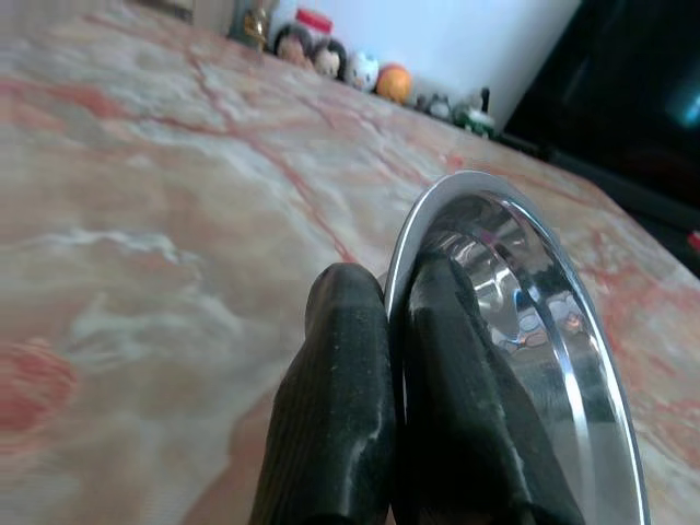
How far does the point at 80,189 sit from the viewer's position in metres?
0.277

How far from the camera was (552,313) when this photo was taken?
0.185m

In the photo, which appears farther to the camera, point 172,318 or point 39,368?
point 172,318

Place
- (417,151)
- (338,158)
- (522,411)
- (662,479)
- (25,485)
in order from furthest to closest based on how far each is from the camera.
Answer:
(417,151) > (338,158) > (662,479) > (25,485) > (522,411)

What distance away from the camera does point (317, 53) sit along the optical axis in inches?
47.46

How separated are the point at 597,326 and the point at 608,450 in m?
0.048

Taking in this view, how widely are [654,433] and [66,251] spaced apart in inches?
15.24

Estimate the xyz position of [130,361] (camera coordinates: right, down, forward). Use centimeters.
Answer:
(-10.0, 4.4, 20.0)

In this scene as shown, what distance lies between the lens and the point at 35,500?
148 mm

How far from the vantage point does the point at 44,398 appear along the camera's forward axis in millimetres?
173

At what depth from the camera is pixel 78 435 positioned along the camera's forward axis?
0.168 metres

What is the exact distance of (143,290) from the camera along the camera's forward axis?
0.766 ft

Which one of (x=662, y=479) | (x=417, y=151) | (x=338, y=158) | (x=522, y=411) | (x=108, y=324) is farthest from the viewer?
(x=417, y=151)

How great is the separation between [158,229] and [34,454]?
14.8cm

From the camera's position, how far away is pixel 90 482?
157mm

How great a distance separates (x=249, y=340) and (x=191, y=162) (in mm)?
182

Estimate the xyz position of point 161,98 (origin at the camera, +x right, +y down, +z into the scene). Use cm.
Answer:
(-18.1, -15.6, 42.0)

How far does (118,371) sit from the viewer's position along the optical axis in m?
0.194

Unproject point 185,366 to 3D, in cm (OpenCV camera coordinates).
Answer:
(-7.8, 4.8, 20.7)

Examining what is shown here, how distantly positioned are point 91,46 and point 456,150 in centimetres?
47.9

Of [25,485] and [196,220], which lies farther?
[196,220]

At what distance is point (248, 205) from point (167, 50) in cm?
32.0

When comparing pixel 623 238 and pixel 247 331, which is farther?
pixel 623 238
